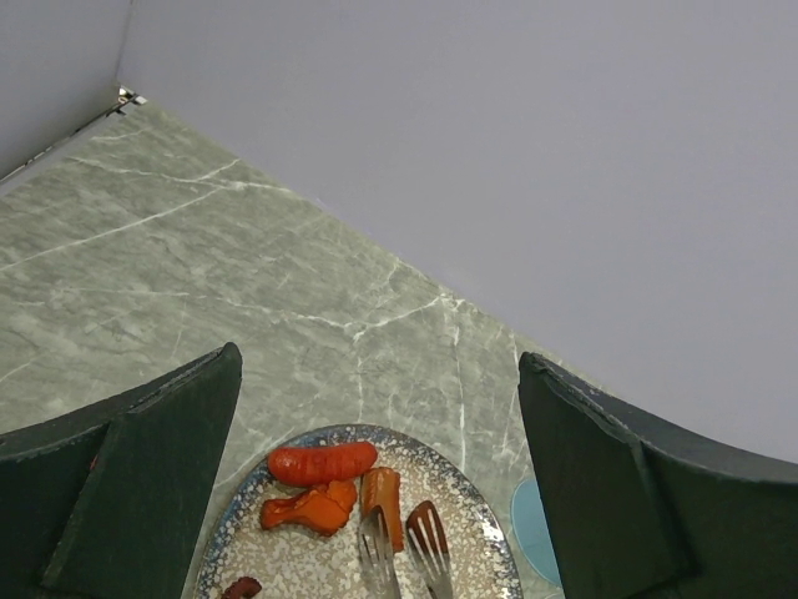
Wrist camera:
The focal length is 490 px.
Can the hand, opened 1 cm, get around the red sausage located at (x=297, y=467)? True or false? false
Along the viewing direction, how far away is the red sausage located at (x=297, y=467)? Depth: 35.5 cm.
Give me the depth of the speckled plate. That's 34.3 cm.
